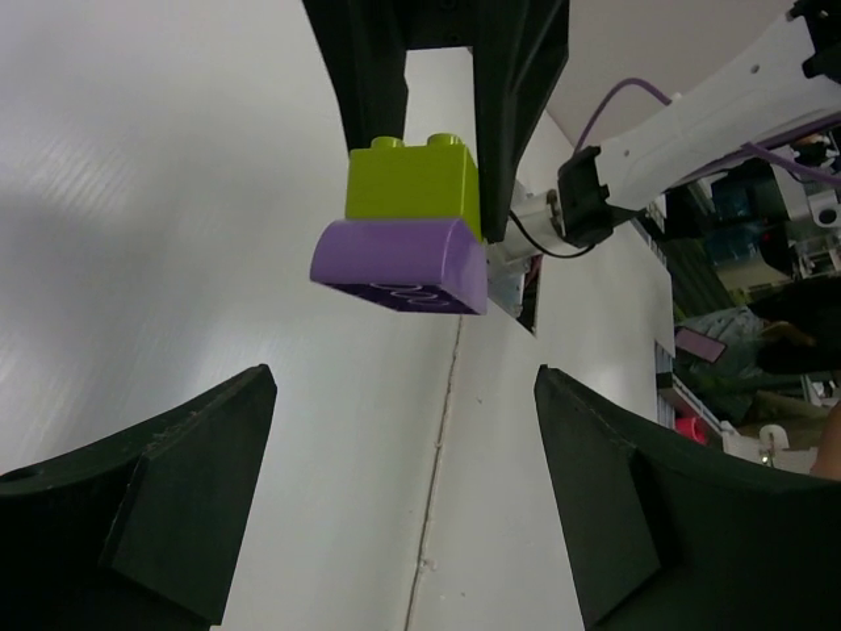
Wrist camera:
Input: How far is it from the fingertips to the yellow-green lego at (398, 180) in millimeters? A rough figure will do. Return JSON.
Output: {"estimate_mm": 56}
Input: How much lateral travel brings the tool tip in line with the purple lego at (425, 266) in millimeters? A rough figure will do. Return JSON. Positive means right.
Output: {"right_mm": 7}
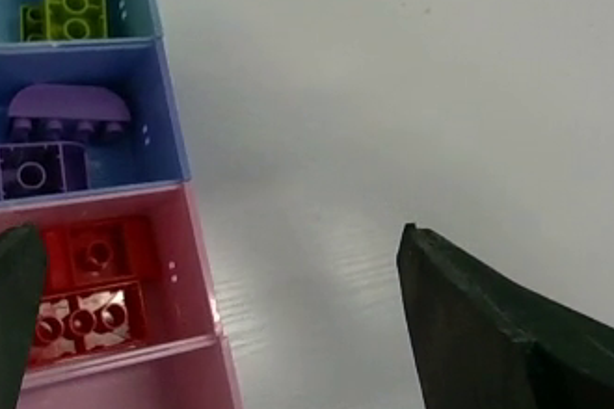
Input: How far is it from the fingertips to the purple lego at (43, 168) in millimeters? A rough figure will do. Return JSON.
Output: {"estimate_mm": 234}
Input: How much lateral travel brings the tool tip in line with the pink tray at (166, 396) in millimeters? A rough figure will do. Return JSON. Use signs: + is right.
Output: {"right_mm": -37}
